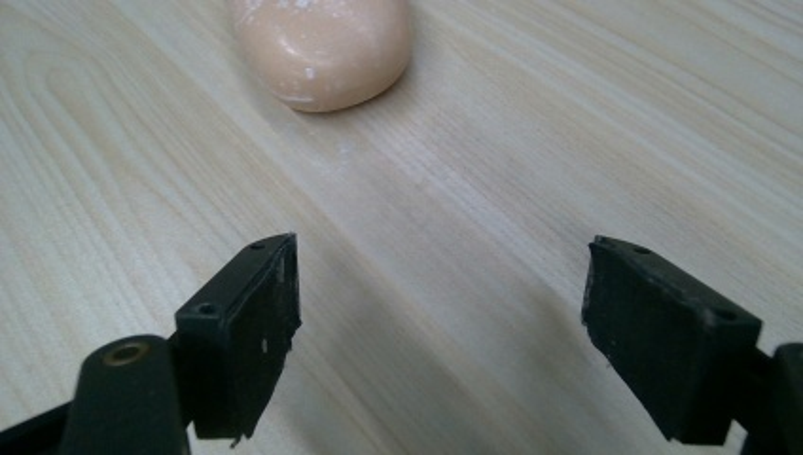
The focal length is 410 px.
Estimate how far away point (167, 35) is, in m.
0.160
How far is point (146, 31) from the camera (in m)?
0.161
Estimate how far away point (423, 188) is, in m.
0.132
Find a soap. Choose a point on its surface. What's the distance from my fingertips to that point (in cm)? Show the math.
Where the fingertips would meet: pixel (433, 251), depth ≈ 11.2 cm
Soap: pixel (326, 48), depth ≈ 12.4 cm
Forward = object depth - fingertip depth = 12.4 - 11.2 = 1.2 cm
Right of the fingertips ≈ -3.1 cm
Down from the fingertips ≈ -6.0 cm
Distance = √(forward² + right² + down²) = √(1.2² + (-3.1)² + (-6.0)²) = 6.9 cm
